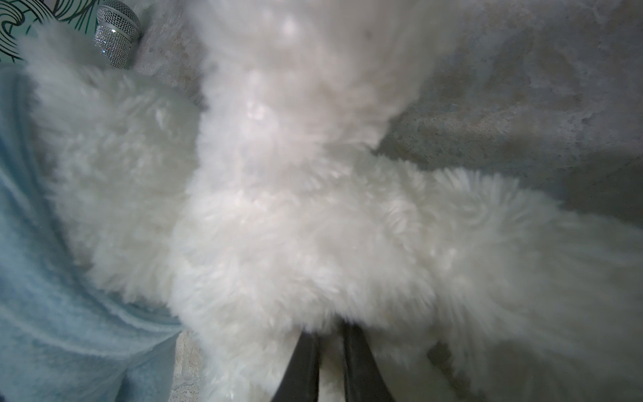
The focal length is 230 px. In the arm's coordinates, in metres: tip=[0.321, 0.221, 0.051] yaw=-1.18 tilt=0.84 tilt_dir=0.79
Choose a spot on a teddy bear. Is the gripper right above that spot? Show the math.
Teddy bear: at (235, 212)
Spot straight below the gripper: (360, 309)
Offset right in the picture ≈ -0.015 m
Offset up in the picture ≈ 0.037 m
Picture right, in the arm's axes = (cos(yaw), sin(yaw)) = (cos(-1.18), sin(-1.18)) = (0.381, -0.925)
Picture up, in the arm's axes = (-sin(yaw), cos(yaw)) = (0.925, 0.381)
Move = offset right × picture right + offset up × picture up = -0.015 × (0.381, -0.925) + 0.037 × (0.925, 0.381) = (0.029, 0.028) m
New position = tip + move = (0.321, 0.221) + (0.029, 0.028) = (0.350, 0.249) m
Distance to move = √(0.029² + 0.028²) = 0.040 m
Lined up (within 0.02 m)? 0.040 ≥ 0.02, so no
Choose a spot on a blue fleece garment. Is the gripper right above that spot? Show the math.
Blue fleece garment: at (88, 348)
Spot straight below the gripper: (360, 309)
Offset right in the picture ≈ -0.072 m
Offset up in the picture ≈ -0.003 m
Picture right, in the arm's axes = (cos(yaw), sin(yaw)) = (cos(-1.18), sin(-1.18)) = (0.381, -0.925)
Picture up, in the arm's axes = (-sin(yaw), cos(yaw)) = (0.925, 0.381)
Move = offset right × picture right + offset up × picture up = -0.072 × (0.381, -0.925) + (-0.003) × (0.925, 0.381) = (-0.030, 0.065) m
New position = tip + move = (0.321, 0.221) + (-0.030, 0.065) = (0.291, 0.286) m
Distance to move = √((-0.030)² + 0.065²) = 0.072 m
Lined up (within 0.02 m)? 0.072 ≥ 0.02, so no
